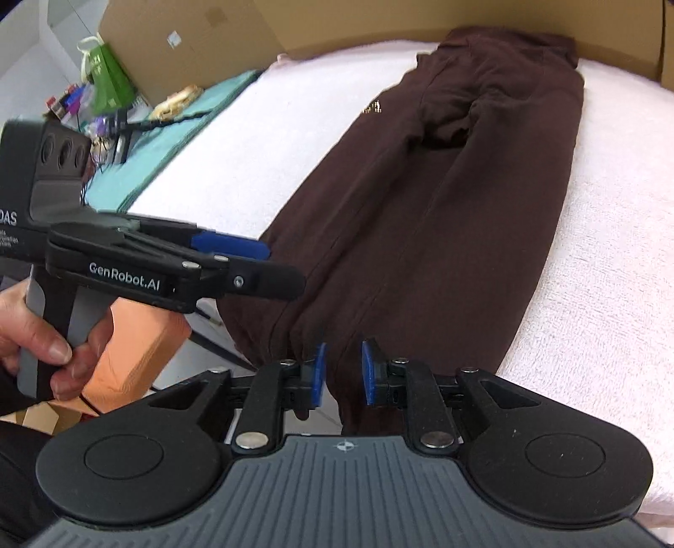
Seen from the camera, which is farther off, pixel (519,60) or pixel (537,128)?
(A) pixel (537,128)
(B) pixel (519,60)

(B) pixel (519,60)

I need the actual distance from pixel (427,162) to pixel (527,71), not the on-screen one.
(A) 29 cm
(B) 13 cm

(B) 13 cm

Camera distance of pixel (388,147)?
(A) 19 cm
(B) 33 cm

(A) 19 cm

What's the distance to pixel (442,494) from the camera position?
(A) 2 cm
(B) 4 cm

(B) 4 cm

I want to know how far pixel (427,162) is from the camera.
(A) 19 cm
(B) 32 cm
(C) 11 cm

(A) 19 cm

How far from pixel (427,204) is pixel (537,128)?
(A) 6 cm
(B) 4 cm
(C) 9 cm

(C) 9 cm

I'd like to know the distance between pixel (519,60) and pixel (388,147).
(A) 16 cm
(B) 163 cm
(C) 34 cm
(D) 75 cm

(A) 16 cm

